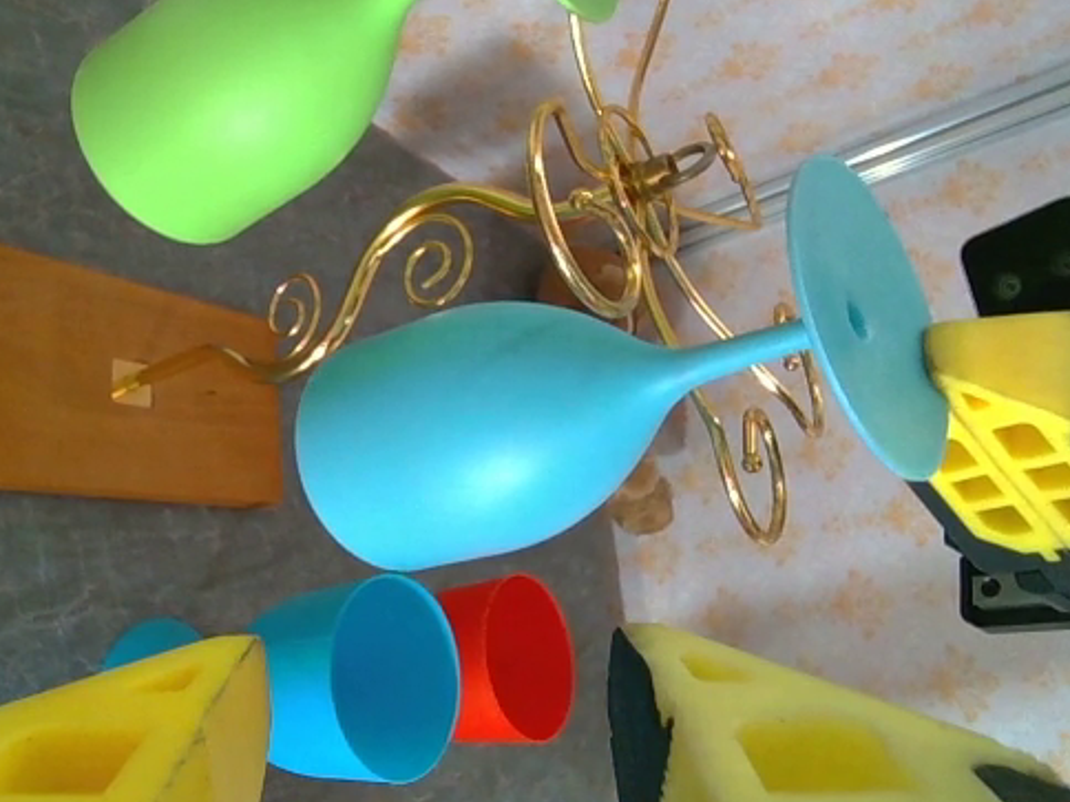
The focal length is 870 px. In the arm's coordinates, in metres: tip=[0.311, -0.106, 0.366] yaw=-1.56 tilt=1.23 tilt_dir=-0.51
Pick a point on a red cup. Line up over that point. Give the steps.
Red cup: pixel (509, 619)
Where the gripper would land: left of the picture
Offset right in the picture ≈ 0.328 m
Offset up in the picture ≈ 0.084 m
Picture right, in the arm's axes = (cos(yaw), sin(yaw)) = (cos(-1.56), sin(-1.56)) = (0.011, -1.000)
Picture up, in the arm's axes = (-sin(yaw), cos(yaw)) = (1.000, 0.011)
Move = offset right × picture right + offset up × picture up = 0.328 × (0.011, -1.000) + 0.084 × (1.000, 0.011) = (0.088, -0.327) m
New position = tip + move = (0.311, -0.106) + (0.088, -0.327) = (0.399, -0.433) m
Distance to move = √(0.088² + (-0.327)²) = 0.339 m
Lined up to begin with (within 0.02 m)? 0.339 ≥ 0.02, so no
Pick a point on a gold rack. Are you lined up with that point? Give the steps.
Gold rack: pixel (626, 195)
Where the gripper would land: left of the picture
Offset right in the picture ≈ 0.150 m
Offset up in the picture ≈ 0.177 m
Picture right, in the arm's axes = (cos(yaw), sin(yaw)) = (cos(-1.56), sin(-1.56)) = (0.011, -1.000)
Picture up, in the arm's axes = (-sin(yaw), cos(yaw)) = (1.000, 0.011)
Move = offset right × picture right + offset up × picture up = 0.150 × (0.011, -1.000) + 0.177 × (1.000, 0.011) = (0.179, -0.148) m
New position = tip + move = (0.311, -0.106) + (0.179, -0.148) = (0.490, -0.254) m
Distance to move = √(0.179² + (-0.148)²) = 0.232 m
Lined up (within 0.02 m)? 0.232 ≥ 0.02, so no
